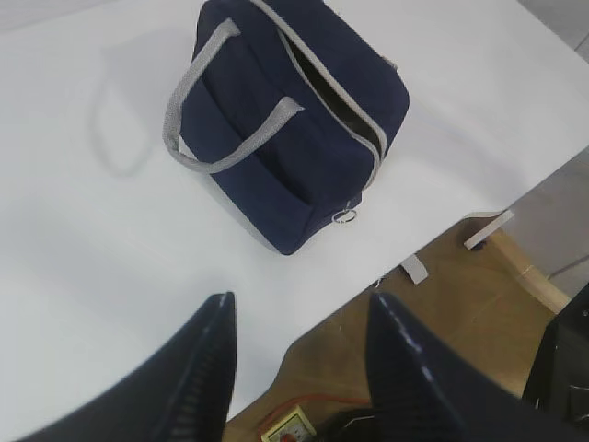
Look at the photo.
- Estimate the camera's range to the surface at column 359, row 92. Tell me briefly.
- Close to 43.2 cm.
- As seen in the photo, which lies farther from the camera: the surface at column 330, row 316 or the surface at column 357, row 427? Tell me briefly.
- Looks like the surface at column 357, row 427.
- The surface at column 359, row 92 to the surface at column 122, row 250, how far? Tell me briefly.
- Estimated: 32.0 cm.
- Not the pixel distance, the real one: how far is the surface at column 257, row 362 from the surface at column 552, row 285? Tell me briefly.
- About 123.8 cm.
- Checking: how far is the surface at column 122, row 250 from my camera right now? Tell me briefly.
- Depth: 52.7 cm.
